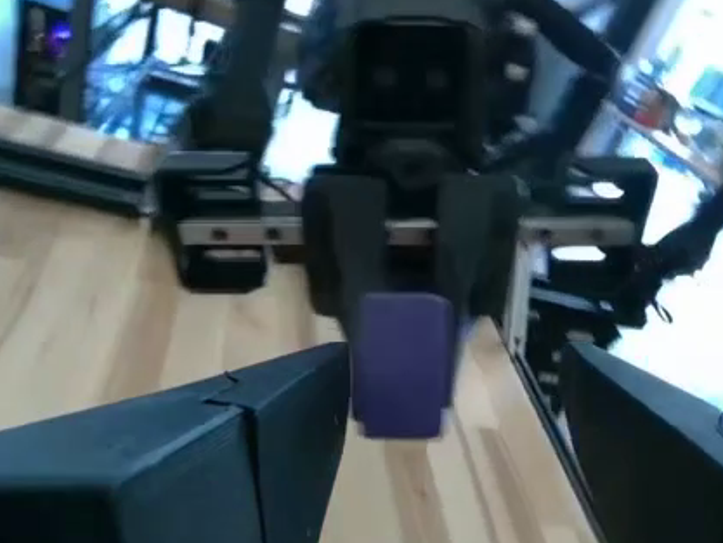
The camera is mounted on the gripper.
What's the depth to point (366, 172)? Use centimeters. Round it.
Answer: 21 centimeters
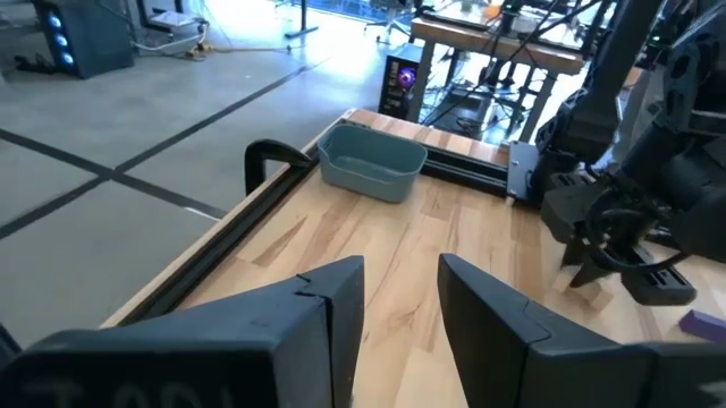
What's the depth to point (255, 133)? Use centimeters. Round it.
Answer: 244 centimeters
